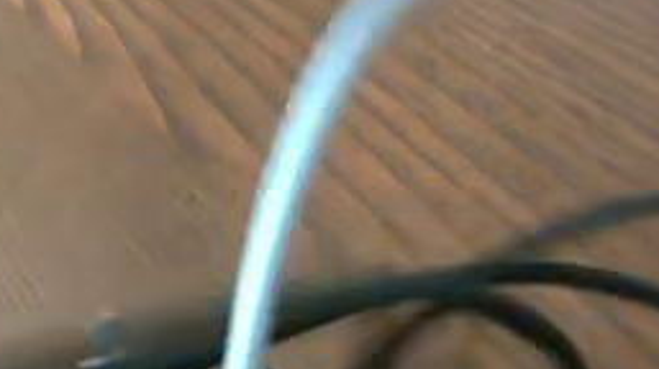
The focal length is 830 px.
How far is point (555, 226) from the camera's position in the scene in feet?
0.841

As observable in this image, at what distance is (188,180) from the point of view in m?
0.310

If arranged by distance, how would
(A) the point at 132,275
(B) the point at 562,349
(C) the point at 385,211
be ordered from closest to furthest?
1. (B) the point at 562,349
2. (C) the point at 385,211
3. (A) the point at 132,275

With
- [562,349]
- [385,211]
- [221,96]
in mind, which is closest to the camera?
[562,349]

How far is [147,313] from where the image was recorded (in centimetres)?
28.9

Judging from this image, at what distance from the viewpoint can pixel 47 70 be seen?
369mm

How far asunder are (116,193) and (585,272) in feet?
0.562

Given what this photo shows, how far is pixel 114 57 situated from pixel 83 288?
0.357ft

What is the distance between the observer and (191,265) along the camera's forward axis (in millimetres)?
292

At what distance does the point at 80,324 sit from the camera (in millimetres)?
296

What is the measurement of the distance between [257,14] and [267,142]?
0.209 feet

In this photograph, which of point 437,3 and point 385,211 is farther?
point 437,3

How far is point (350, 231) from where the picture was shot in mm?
277

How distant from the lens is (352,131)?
0.970ft

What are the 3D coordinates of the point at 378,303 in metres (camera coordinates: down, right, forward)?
(0.036, 0.014, 0.263)

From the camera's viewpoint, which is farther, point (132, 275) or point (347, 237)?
point (132, 275)

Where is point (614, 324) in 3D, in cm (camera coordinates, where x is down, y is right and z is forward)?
(3.7, 7.5, 23.8)

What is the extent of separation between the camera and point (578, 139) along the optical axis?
0.875ft

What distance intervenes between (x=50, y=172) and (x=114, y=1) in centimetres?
9.0

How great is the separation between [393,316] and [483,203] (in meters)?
0.045

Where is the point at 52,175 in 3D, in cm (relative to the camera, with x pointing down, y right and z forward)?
(-0.4, -11.6, 33.6)

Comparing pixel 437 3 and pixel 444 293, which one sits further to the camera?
pixel 437 3

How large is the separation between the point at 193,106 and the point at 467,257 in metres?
0.128
